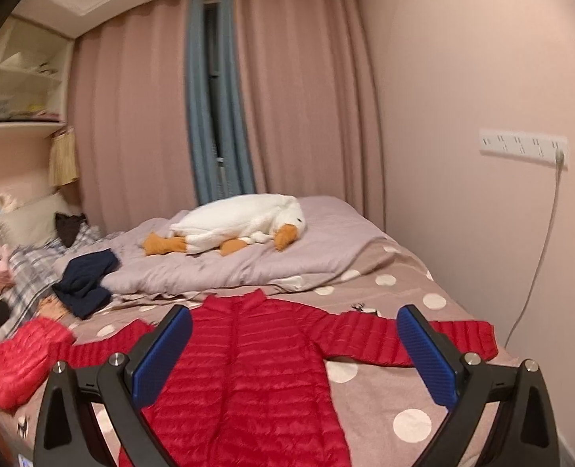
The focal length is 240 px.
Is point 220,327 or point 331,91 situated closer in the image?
point 220,327

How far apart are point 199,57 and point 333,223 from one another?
1385 mm

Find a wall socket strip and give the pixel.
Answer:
[523, 145]

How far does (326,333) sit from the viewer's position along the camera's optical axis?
0.498 m

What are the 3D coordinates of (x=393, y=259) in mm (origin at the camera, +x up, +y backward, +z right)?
(-88, -788, 369)

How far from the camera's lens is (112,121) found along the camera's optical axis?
129.7cm

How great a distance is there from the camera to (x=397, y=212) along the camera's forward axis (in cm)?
150.0

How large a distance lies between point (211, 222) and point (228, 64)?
108.9 centimetres

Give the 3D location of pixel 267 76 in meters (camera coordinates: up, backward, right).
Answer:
(1.007, -1.328, -0.135)

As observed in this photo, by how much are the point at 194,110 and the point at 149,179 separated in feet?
1.843

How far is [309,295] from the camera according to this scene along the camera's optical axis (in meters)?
0.703

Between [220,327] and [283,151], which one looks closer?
[220,327]

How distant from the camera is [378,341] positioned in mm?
462

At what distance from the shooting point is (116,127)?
131.9 centimetres

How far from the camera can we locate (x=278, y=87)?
1362mm

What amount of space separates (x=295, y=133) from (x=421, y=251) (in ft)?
3.461

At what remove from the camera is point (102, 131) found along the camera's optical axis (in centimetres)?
130.3
